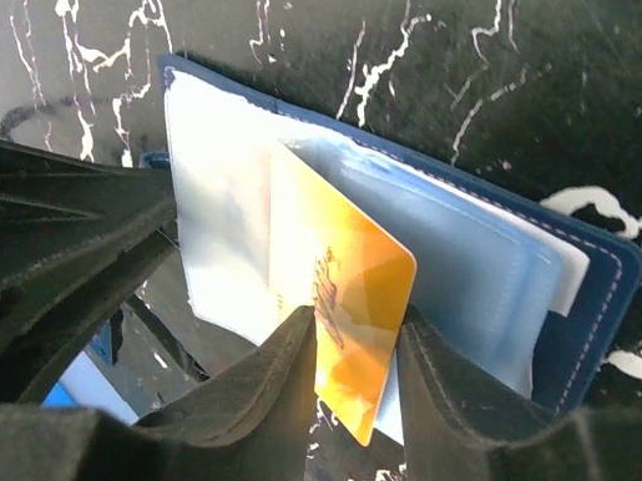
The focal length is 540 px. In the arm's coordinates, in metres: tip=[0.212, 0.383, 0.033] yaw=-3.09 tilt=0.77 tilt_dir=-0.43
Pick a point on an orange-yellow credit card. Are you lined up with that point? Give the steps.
Orange-yellow credit card: at (342, 266)
Spot straight below the gripper: (376, 271)
Error right in the picture ≈ 0.005 m (measured in the arm's xy plane; from this camera angle, the point appears left of the landing spot)
Error up in the picture ≈ 0.014 m
Picture right, in the arm's axes = (cos(yaw), sin(yaw)) = (cos(-3.09), sin(-3.09)) = (-0.999, -0.052)
Picture up, in the arm's axes = (-sin(yaw), cos(yaw)) = (0.052, -0.999)
Move = error right × picture right + error up × picture up = 0.005 × (-0.999, -0.052) + 0.014 × (0.052, -0.999) = (-0.004, -0.014) m
Goal = tip + move = (0.212, 0.383) + (-0.004, -0.014) = (0.208, 0.369) m
Length of the move = √((-0.004)² + (-0.014)²) = 0.015 m
Lined up (within 0.02 m)? 0.015 < 0.02, so yes
